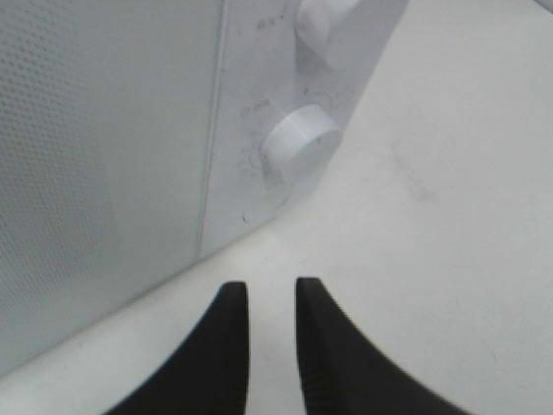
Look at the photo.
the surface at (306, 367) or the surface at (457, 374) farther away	The surface at (457, 374).
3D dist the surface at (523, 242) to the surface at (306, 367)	32.4 cm.
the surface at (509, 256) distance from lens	36.3 cm.
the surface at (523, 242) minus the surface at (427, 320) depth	4.9 cm.
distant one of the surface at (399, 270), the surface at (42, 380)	The surface at (399, 270).
